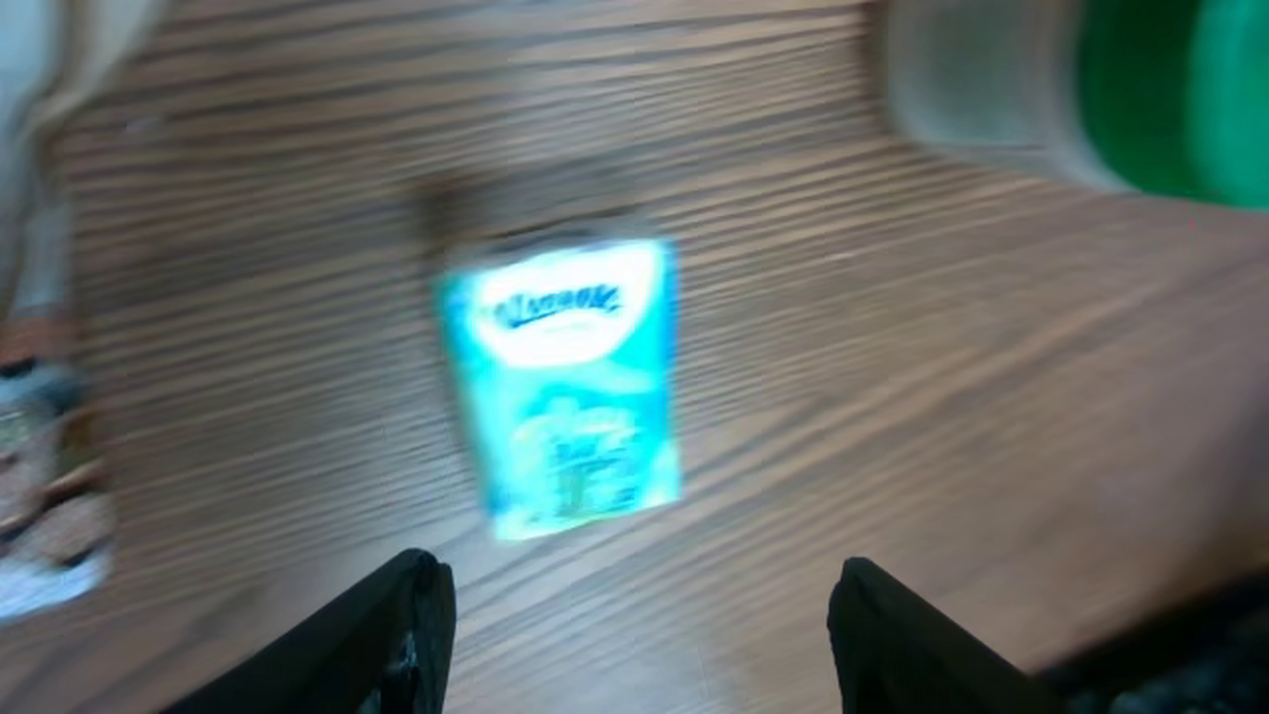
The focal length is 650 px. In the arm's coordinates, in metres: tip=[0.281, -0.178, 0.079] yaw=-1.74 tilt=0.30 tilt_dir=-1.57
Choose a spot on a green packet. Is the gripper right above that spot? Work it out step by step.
Green packet: at (558, 308)
Going straight down, the gripper lands at: (554, 403)
Offset right in the picture: about 0.002 m
Offset up in the picture: about 0.024 m
Picture right, in the arm's axes = (cos(yaw), sin(yaw)) = (cos(-1.74), sin(-1.74)) = (-0.168, -0.986)
Picture up, in the arm's axes = (-sin(yaw), cos(yaw)) = (0.986, -0.168)
Move = offset right * picture right + offset up * picture up = 0.002 * (-0.168, -0.986) + 0.024 * (0.986, -0.168) = (0.023, -0.006) m
Goal = tip + move = (0.281, -0.178) + (0.023, -0.006) = (0.304, -0.184) m
Length of the move = sqrt(0.023^2 + (-0.006)^2) = 0.024 m
Lined up (within 0.02 m)? 0.024 >= 0.02, so no
